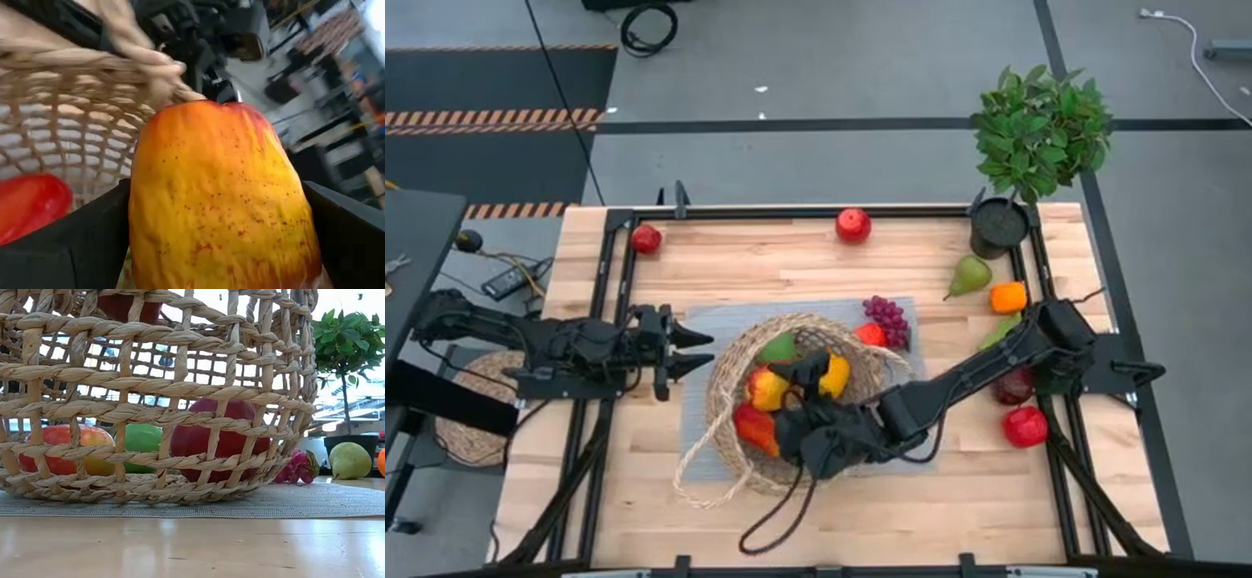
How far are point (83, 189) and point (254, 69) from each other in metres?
4.119

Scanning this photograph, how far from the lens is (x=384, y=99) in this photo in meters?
2.698

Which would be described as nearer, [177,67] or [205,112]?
[205,112]

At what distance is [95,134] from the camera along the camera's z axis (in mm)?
263

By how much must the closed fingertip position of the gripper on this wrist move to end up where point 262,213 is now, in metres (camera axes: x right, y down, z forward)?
(0.008, 0.001, -0.031)

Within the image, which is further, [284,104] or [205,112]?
[284,104]

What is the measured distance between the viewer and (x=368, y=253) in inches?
2.69

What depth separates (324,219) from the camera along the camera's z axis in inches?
3.44

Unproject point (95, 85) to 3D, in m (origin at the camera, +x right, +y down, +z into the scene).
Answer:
(-0.062, -0.037, 0.166)

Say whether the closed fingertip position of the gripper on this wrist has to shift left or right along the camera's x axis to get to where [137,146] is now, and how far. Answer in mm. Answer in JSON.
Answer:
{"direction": "left", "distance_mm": 33}

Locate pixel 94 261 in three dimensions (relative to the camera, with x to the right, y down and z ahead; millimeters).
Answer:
(-27, 32, 70)

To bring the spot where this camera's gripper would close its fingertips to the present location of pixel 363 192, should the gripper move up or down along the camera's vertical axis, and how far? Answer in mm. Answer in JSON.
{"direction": "down", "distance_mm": 443}

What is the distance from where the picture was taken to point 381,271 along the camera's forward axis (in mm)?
64

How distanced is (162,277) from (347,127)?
3365 millimetres

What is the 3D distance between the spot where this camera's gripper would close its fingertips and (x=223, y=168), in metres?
0.030

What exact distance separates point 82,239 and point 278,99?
423.5cm

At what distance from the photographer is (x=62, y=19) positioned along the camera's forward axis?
0.378 m

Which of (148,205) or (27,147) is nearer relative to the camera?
(148,205)

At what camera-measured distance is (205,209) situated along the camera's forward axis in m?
0.077

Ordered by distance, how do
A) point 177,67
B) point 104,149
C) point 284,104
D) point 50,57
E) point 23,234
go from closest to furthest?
point 50,57, point 177,67, point 23,234, point 104,149, point 284,104

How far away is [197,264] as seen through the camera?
7.3 centimetres

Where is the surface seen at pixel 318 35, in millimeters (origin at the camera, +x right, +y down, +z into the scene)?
(1977, -1701, 4019)

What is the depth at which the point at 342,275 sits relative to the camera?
0.261 feet

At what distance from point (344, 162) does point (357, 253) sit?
312.9 cm

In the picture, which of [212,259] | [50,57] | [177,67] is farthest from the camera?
[177,67]

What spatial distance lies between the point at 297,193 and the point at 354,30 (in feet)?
15.283
